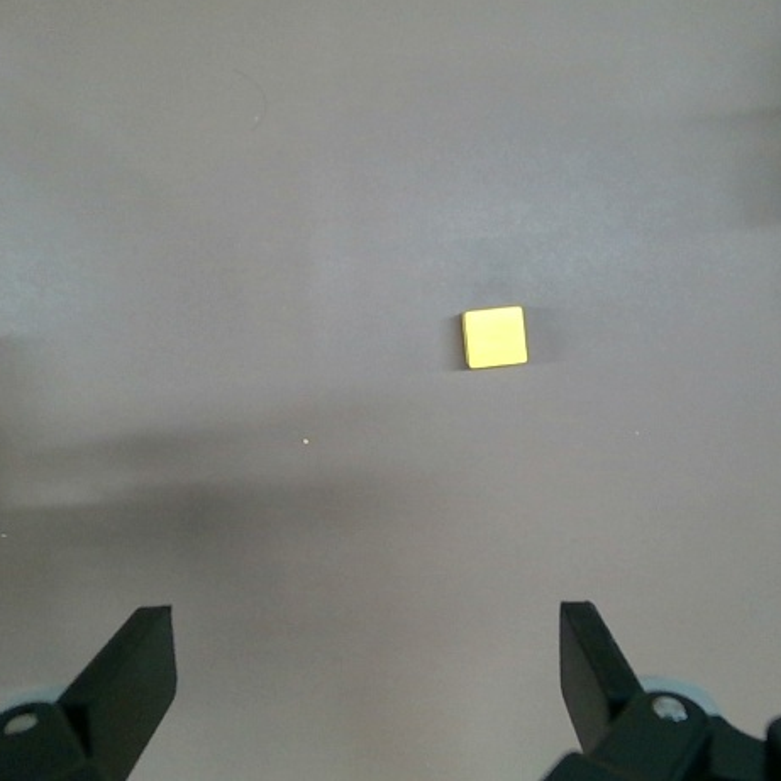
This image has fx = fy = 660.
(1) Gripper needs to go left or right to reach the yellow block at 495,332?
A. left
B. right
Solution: B
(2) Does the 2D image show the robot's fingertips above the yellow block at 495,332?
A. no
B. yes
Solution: A
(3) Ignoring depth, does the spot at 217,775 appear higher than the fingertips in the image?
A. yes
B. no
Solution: B
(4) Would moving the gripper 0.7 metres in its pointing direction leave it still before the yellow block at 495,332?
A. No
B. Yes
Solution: A
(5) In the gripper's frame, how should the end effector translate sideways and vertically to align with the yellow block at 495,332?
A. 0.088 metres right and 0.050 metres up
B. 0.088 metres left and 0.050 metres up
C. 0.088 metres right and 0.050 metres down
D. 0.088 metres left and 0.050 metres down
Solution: A
